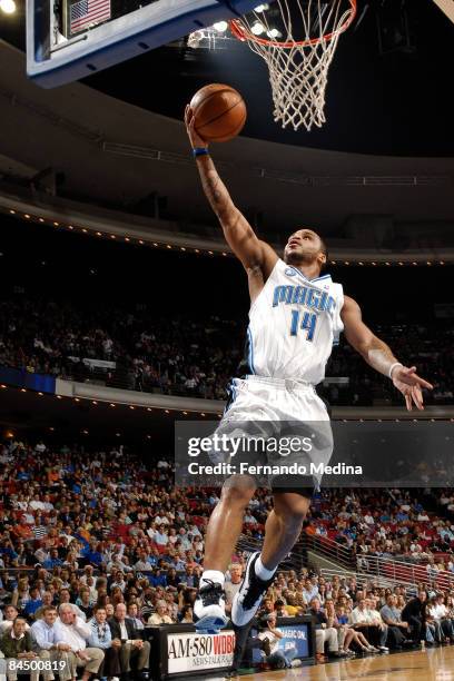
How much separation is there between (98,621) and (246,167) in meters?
17.5

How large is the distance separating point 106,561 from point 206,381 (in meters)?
10.5

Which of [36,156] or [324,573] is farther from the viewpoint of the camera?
[36,156]

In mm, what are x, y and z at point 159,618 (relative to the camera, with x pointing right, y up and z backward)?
(-874, -3603, -10828)

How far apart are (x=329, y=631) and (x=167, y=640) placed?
3864 millimetres

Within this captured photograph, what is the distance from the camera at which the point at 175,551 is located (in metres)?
14.9

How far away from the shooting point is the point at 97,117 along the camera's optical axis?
22.6 meters

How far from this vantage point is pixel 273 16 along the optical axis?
17.2m

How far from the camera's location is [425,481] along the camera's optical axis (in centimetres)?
2420

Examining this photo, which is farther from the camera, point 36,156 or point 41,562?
point 36,156

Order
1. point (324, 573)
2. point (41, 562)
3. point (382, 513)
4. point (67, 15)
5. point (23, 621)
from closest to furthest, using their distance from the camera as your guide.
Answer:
point (67, 15)
point (23, 621)
point (41, 562)
point (324, 573)
point (382, 513)

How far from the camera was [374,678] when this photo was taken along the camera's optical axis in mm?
8562

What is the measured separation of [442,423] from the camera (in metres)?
25.3

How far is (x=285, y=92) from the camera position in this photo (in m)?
10.5

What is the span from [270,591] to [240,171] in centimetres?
1508

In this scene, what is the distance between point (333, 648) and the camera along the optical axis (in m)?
13.0

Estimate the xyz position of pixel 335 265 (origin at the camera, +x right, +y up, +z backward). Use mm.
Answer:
(3356, 2323, -25812)

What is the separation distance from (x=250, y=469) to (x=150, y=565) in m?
11.1

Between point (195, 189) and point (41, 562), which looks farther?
point (195, 189)

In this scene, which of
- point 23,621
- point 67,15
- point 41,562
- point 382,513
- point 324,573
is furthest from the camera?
point 382,513

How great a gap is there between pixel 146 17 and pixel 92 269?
69.8 feet

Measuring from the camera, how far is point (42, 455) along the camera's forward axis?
62.1ft

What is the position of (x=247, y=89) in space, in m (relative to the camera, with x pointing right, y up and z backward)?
(0.55, 6.71, -22.31)
